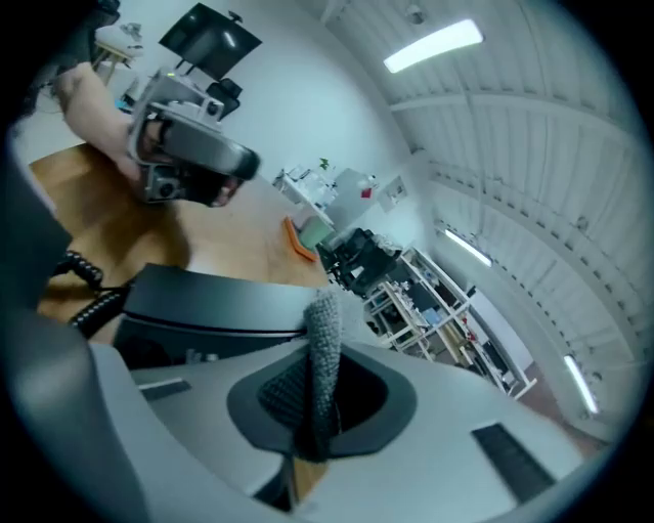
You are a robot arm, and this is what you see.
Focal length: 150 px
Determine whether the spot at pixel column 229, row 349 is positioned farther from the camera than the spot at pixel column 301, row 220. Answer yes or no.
no
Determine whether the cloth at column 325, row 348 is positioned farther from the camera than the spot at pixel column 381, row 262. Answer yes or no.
no
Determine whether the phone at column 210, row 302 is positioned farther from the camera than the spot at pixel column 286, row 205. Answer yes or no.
no
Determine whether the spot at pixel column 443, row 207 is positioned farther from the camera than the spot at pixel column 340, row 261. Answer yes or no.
yes
